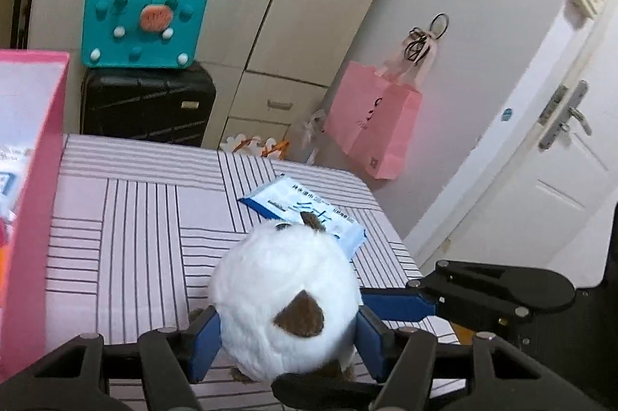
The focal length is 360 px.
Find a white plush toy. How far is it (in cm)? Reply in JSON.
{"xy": [283, 292], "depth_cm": 13.5}
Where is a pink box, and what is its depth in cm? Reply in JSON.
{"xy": [2, 96], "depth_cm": 24.6}
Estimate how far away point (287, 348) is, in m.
0.129
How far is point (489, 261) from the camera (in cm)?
109.7
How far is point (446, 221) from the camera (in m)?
0.904
